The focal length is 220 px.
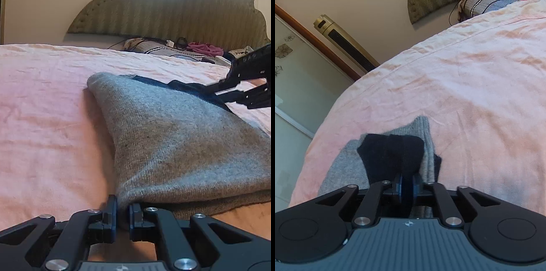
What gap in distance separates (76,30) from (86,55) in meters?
0.83

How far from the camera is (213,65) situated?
2.700 feet

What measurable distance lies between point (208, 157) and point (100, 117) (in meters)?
0.14

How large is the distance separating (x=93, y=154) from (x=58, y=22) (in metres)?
1.30

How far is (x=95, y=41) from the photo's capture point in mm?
1334

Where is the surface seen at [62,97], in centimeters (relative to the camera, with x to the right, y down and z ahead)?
(-10.6, -5.8, 30.7)

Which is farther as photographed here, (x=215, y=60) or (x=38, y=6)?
(x=215, y=60)

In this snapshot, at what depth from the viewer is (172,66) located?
25.50 inches

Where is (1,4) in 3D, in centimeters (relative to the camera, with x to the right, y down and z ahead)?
(-68.4, -70.5, 84.3)

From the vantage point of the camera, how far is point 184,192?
0.14 m

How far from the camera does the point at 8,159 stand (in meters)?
0.17

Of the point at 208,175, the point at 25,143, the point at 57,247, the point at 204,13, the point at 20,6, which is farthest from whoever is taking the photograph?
the point at 204,13

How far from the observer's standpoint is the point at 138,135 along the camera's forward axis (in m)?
0.17

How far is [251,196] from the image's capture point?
170 millimetres

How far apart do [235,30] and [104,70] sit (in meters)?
1.67

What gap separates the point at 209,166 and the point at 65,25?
136.3 centimetres

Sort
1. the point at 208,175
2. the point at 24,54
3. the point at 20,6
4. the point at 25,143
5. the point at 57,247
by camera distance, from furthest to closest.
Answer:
1. the point at 20,6
2. the point at 24,54
3. the point at 25,143
4. the point at 208,175
5. the point at 57,247

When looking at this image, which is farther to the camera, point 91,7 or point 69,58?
point 91,7

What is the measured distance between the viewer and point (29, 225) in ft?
0.27

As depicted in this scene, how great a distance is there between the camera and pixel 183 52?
1.23 metres

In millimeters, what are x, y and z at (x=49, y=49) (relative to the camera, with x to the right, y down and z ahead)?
(-255, -263, 589)

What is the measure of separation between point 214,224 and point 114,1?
1453 mm

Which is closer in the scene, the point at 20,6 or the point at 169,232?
the point at 169,232
